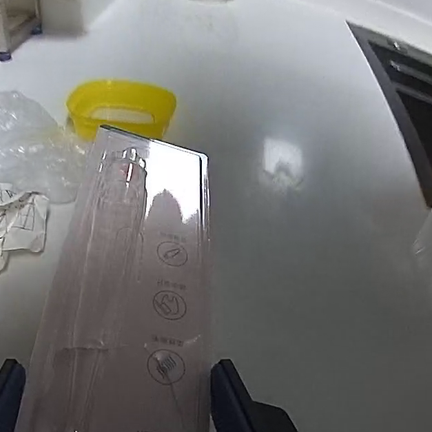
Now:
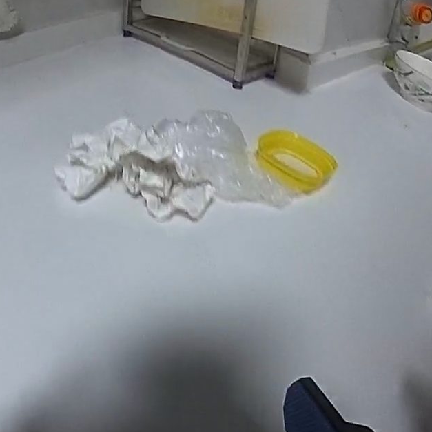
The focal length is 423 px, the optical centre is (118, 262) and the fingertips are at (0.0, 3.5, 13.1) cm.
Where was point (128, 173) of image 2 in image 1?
out of view
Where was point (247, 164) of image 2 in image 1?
[68, 143]
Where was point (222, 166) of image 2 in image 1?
[40, 162]
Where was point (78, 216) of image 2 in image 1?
out of view
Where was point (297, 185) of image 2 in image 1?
[137, 138]
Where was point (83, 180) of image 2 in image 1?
out of view
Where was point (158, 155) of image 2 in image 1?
out of view
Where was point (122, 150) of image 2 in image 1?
out of view
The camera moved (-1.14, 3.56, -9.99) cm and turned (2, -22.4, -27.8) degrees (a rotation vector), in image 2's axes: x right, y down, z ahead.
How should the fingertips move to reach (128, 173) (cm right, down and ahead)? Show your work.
Same point in image 1: out of view, so can't triangulate
Depth by eye ≈ 31.0 cm
Right of the camera = (x - centre x) · depth / focal length = (128 - 118) · 31.0 / 423 = 0.7 cm
Down from the camera = (y - centre y) · depth / focal length = (173 - 262) · 31.0 / 423 = -6.5 cm
From the fingertips = (right, down, depth) - fingertips = (0.7, -6.5, 31.0) - (0.0, 3.5, 13.1) = (0.7, -10.0, 17.9) cm
If I closed now, would that point be between the fingertips? no
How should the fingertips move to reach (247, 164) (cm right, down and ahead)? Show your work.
Same point in image 1: (68, 143)
Lens distortion: too large to triangulate
Depth by eye ≈ 33.2 cm
Right of the camera ≈ 10.7 cm
Down from the camera ≈ -8.1 cm
From the fingertips = (right, down, depth) - fingertips = (10.7, -8.1, 33.2) - (0.0, 3.5, 13.1) = (10.7, -11.6, 20.1) cm
If I closed now, would that point be between the fingertips? no
